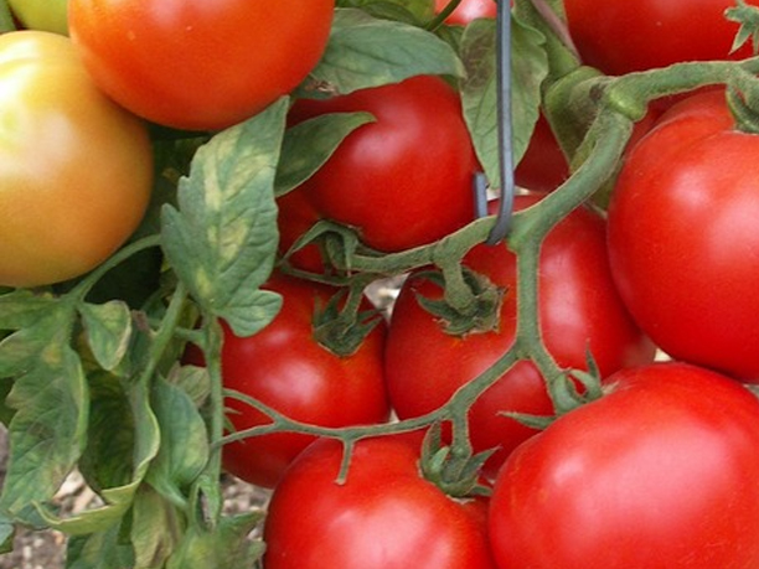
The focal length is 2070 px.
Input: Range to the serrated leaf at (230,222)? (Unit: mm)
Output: Around 502 mm
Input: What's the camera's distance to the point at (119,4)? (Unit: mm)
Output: Around 491 mm
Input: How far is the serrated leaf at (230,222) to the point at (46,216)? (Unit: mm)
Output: Around 47 mm
